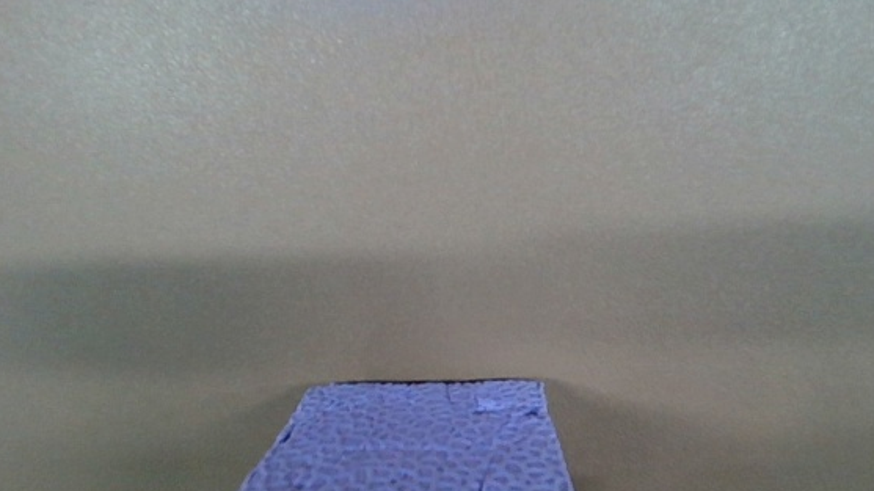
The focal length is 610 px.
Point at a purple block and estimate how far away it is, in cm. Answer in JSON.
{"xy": [421, 485], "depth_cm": 11.8}
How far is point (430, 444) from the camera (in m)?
0.134
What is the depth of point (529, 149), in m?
0.154
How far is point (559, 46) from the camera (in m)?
0.149
